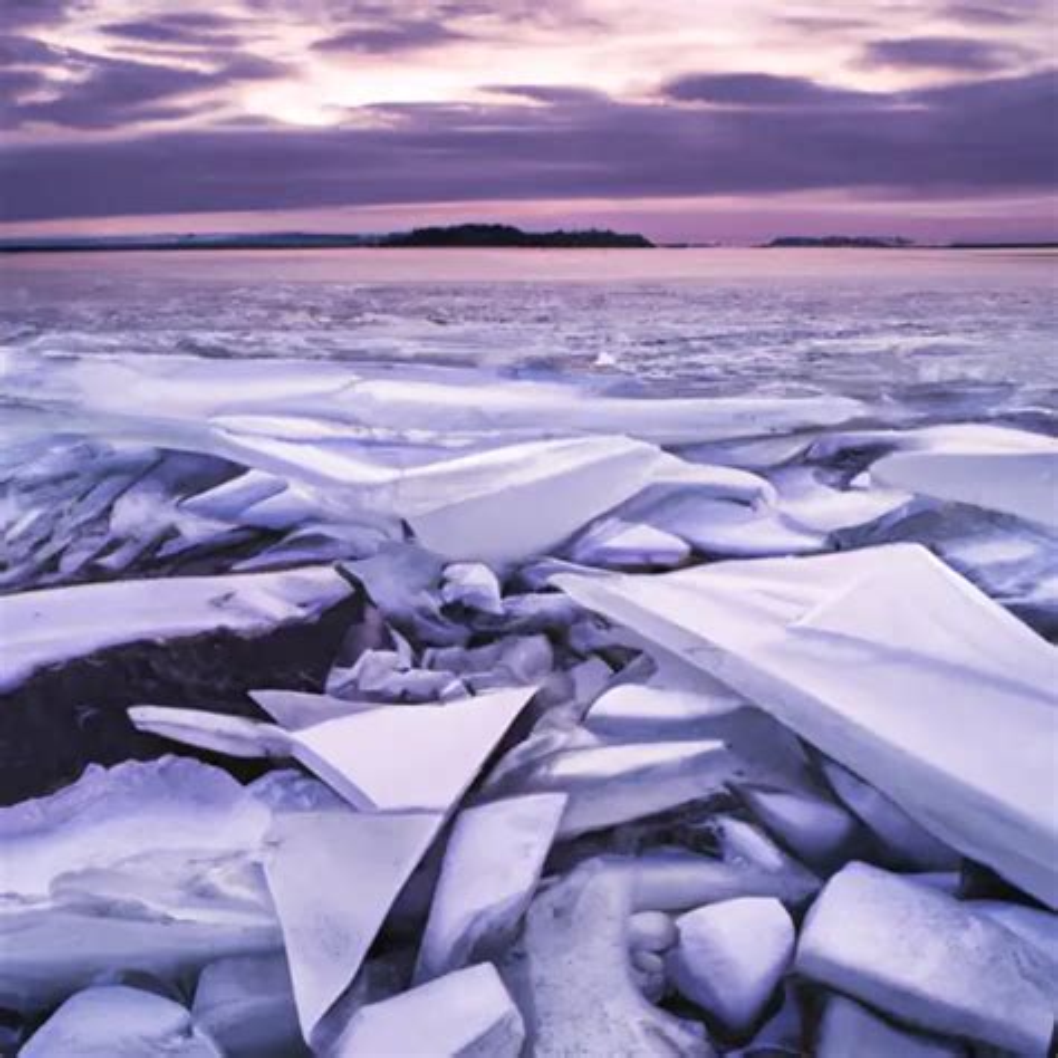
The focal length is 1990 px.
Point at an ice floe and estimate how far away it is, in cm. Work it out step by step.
Position in the image: (487, 880)
Edge pixels: (429, 978), (534, 795)
Span in pixels = √((534 − 429)² + (978 − 795)²) = 211 px
Physical span ≈ 32.0 cm
Distance from the camera = focal length × physical span ÷ span in pixels = 1990 × 32.0 ÷ 211 = 301.8 cm
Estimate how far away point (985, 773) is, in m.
3.201
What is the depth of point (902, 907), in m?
2.967
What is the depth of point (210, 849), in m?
3.199
